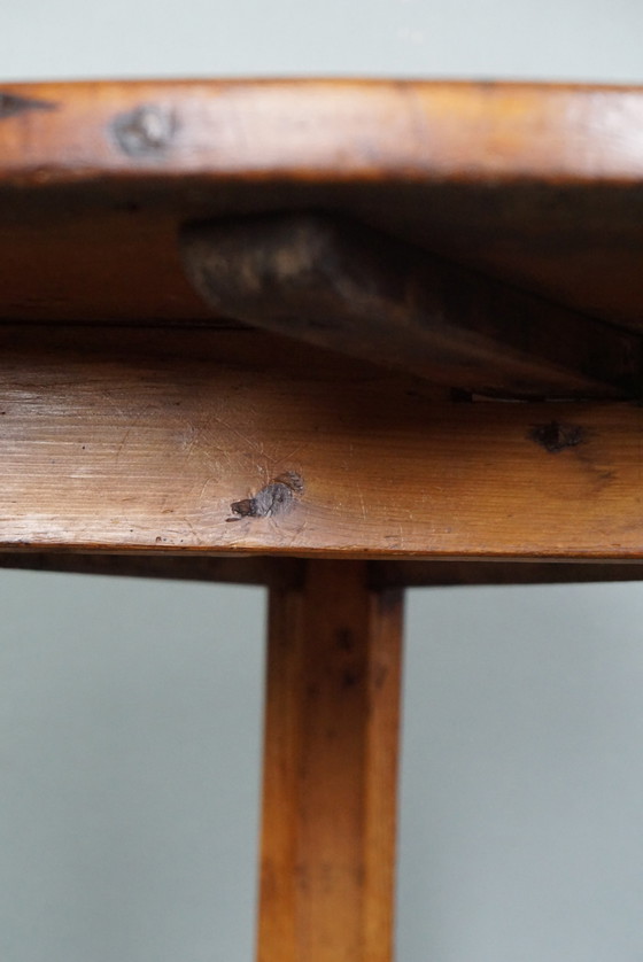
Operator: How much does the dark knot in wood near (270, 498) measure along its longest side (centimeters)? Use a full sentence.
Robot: The true length of the dark knot in wood near (270, 498), not its pixel size, is 2.6 cm.
